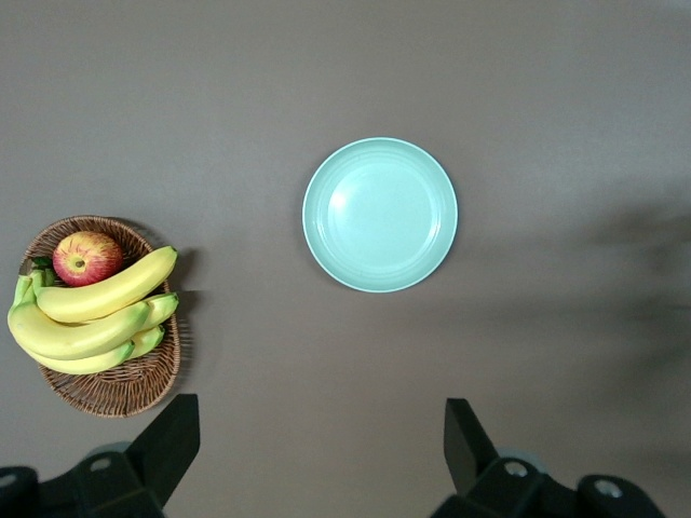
Query: Find an apple and give the pixel.
Result: (87, 258)
Query: Can you tell how far the plate is from the camera? A rough figure will do.
Result: About 555 mm from the camera.
Query: How far is the point at (132, 436) from where the picture was taken? A rough figure will do.
Result: About 615 mm.
Query: Locate any bananas and estimate the distance from the camera (millimeters).
Result: (92, 313), 500 mm
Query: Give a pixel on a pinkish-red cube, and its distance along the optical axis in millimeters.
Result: I can't find the pinkish-red cube in this picture.
